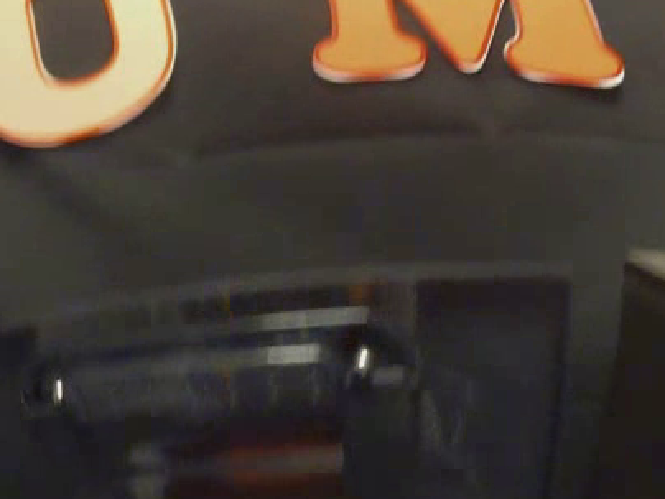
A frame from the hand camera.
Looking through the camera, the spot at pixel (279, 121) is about 60 cm away.
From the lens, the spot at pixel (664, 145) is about 60 cm away.
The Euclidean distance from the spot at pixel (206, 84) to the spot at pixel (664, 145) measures 56 cm.
